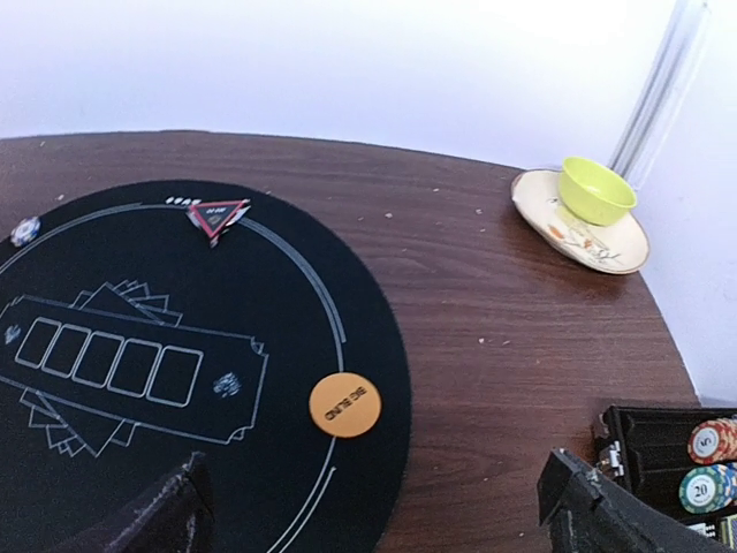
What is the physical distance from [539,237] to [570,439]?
246mm

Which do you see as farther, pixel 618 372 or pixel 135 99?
pixel 135 99

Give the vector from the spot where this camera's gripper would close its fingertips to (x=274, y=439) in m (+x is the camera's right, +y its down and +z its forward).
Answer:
(-0.067, 0.055, 0.144)

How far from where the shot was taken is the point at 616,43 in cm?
40.2

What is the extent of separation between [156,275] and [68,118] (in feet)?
1.437

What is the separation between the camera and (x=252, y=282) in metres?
0.327

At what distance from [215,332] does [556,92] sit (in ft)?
1.691

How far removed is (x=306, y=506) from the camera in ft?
0.686

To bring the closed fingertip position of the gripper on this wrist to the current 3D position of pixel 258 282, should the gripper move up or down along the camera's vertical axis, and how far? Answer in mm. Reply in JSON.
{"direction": "up", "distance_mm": 46}

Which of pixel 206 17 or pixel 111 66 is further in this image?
pixel 111 66

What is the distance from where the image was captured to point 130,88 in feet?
1.498

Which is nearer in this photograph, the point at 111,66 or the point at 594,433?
the point at 594,433

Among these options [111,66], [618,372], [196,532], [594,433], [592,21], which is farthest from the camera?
[111,66]

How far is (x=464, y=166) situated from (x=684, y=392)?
1.306 feet

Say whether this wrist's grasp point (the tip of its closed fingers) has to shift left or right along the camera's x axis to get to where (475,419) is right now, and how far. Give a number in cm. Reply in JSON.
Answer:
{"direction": "right", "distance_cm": 7.2}

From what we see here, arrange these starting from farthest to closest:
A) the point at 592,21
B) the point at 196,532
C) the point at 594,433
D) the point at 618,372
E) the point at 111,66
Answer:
the point at 111,66 → the point at 592,21 → the point at 618,372 → the point at 594,433 → the point at 196,532

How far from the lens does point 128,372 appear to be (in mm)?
248

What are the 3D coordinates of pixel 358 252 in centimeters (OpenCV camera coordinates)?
(-1.5, -1.9, 37.3)

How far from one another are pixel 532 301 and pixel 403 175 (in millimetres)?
225

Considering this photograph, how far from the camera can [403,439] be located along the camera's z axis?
249mm

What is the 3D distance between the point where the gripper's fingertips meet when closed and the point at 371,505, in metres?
0.152

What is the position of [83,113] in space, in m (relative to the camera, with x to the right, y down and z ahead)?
(-0.471, -0.259, 0.475)

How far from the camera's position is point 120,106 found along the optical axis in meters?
0.476

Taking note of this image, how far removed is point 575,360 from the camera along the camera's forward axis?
31.4 cm

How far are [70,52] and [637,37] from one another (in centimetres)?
82.6

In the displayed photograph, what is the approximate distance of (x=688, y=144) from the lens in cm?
39.6

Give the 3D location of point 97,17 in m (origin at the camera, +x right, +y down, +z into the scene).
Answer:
(-0.392, -0.361, 0.372)
